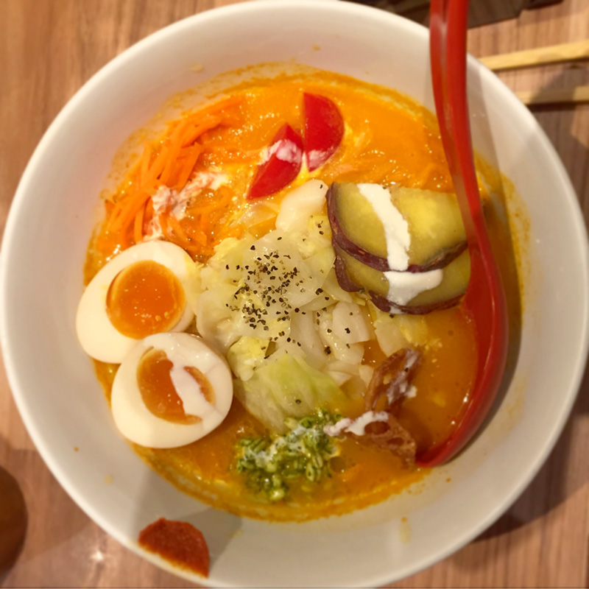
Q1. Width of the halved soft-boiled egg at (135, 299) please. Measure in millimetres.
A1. 35 mm

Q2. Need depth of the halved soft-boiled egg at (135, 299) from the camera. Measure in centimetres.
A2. 25.9 cm

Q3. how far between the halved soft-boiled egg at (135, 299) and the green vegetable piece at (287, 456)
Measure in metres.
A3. 0.085 m

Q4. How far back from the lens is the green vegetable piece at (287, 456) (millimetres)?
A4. 255 mm

